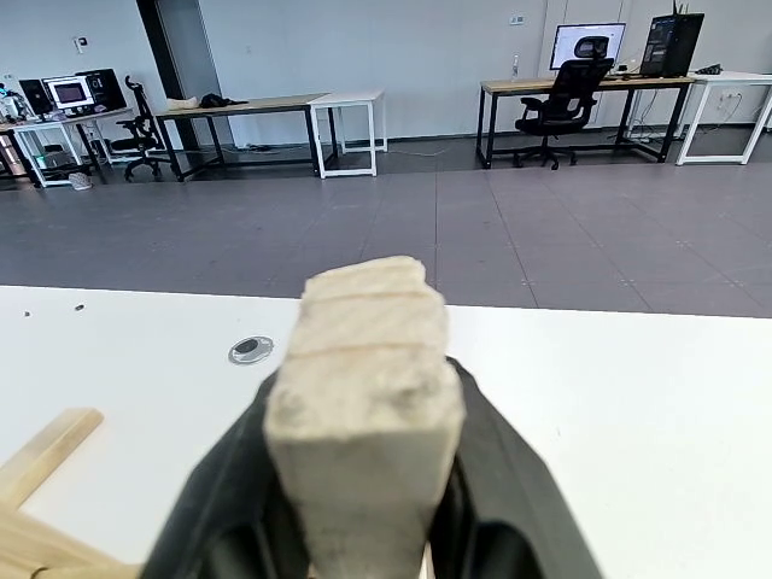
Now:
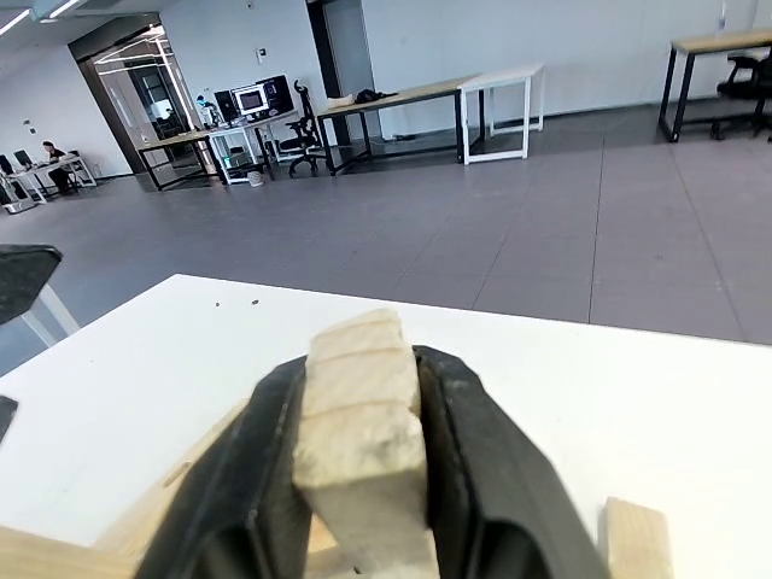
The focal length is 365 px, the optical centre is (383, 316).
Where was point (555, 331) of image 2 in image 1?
hidden
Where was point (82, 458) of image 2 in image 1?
out of view
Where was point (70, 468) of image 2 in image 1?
out of view
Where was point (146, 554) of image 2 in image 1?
on the gripper
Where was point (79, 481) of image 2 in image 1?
out of view
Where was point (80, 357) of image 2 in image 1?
out of view
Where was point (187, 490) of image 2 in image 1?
on the gripper
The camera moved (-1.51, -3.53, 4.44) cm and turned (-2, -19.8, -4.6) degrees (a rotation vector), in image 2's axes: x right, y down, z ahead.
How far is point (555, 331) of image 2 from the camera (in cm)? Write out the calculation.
In image 1: hidden, so can't triangulate
Depth ~ 38.1 cm
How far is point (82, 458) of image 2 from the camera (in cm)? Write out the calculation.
In image 1: out of view, so can't triangulate
Depth ~ 38.4 cm
